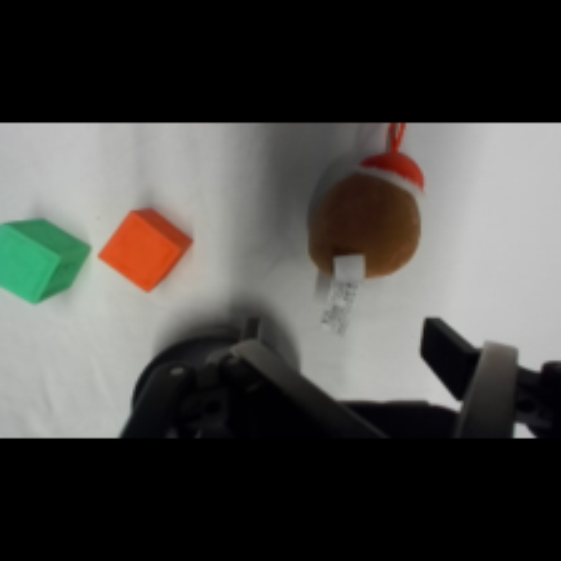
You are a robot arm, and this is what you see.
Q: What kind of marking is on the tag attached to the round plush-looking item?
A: The tag has small dark printed markings that look like a code or fine text.
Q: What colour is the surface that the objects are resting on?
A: The surface is white or pale grey.
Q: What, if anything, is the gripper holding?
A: The gripper isn't holding anything.
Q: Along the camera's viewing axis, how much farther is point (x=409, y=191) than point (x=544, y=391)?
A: Looks like 16.8 cm.
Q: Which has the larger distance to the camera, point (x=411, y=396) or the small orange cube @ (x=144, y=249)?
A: Point (x=411, y=396).
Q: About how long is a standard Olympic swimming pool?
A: A standard Olympic swimming pool is 50 metres long.
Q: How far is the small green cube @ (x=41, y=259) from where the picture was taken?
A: 27.5 cm or so.
